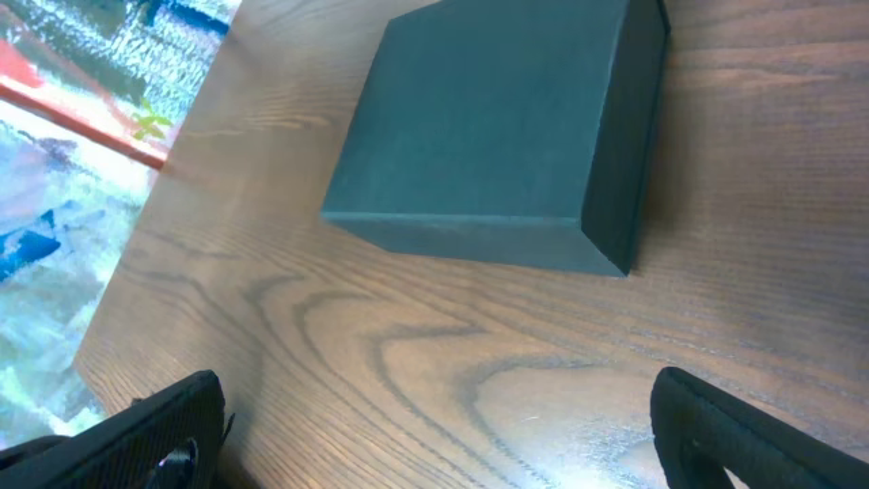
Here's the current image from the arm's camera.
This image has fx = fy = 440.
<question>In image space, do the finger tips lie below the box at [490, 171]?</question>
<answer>yes</answer>
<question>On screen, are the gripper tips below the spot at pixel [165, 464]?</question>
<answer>no</answer>
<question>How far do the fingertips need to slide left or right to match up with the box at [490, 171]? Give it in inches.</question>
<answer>right 1.2 inches</answer>
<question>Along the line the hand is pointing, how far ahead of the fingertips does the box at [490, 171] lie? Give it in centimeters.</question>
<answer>about 16.2 centimeters</answer>
